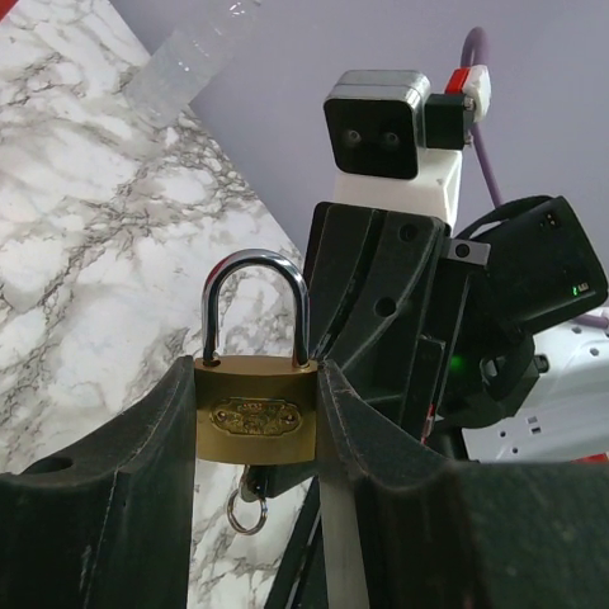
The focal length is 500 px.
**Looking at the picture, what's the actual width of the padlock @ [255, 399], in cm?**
3.2 centimetres.

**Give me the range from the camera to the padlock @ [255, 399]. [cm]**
14.2 centimetres.

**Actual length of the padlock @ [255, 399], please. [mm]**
63 millimetres.

